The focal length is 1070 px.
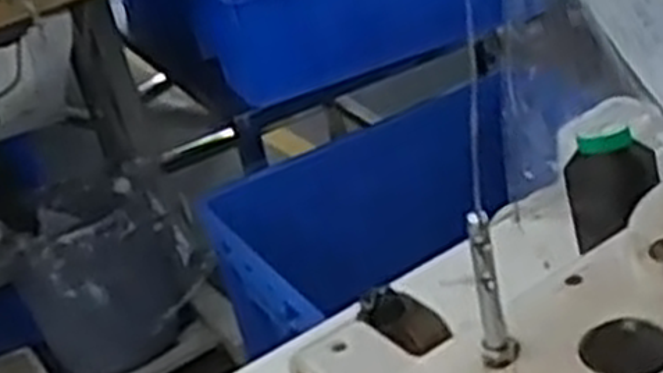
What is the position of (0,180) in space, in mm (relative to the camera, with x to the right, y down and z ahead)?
(-411, -10, 1424)

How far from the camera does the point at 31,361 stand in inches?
67.50

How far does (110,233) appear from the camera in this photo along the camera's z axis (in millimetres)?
1616

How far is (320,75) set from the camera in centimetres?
145.2

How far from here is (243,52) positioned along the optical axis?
1448 millimetres

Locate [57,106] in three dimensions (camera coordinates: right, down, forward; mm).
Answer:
(-443, -133, 1839)

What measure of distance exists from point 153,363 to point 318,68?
55.1cm

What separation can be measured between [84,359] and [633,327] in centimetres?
152.4

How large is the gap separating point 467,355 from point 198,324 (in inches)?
59.05

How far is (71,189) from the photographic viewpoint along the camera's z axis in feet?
6.008

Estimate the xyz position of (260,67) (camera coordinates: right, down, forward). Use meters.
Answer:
(-0.091, -0.159, 1.450)

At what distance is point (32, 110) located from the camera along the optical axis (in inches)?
72.53

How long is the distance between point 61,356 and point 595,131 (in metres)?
1.303

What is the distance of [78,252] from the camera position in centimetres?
158.7

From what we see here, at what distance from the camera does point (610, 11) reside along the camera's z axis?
64.5cm

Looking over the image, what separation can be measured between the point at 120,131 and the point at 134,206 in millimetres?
145

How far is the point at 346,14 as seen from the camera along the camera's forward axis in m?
1.411
